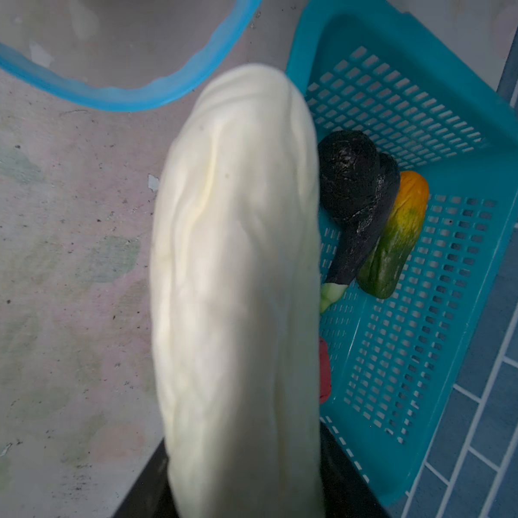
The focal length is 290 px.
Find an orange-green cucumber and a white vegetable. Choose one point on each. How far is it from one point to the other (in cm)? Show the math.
Orange-green cucumber: pixel (379, 276), depth: about 30.3 cm
White vegetable: pixel (257, 169), depth: about 6.3 cm
Difference across the image: about 13.9 cm
Depth difference = 30.3 - 6.3 = 24.0 cm
Straight-line distance = sqrt(difference across the image^2 + depth difference^2) = sqrt(13.9^2 + 24.0^2) = 27.7 cm
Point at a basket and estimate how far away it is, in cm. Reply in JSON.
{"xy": [381, 81], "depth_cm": 19.9}
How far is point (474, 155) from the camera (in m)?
0.269
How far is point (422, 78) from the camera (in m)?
0.191
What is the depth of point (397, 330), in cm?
33.2
